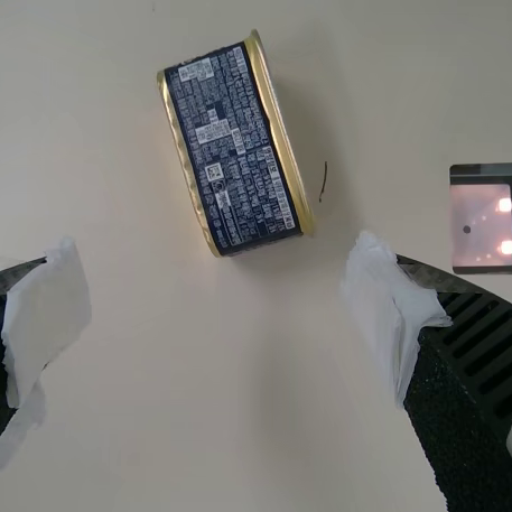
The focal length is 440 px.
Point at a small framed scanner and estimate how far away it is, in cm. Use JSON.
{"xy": [500, 235], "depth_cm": 24.2}
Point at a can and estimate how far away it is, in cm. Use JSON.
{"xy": [240, 168], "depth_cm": 19.7}
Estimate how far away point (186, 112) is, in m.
0.200
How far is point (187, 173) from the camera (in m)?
0.201
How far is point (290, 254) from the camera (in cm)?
25.0
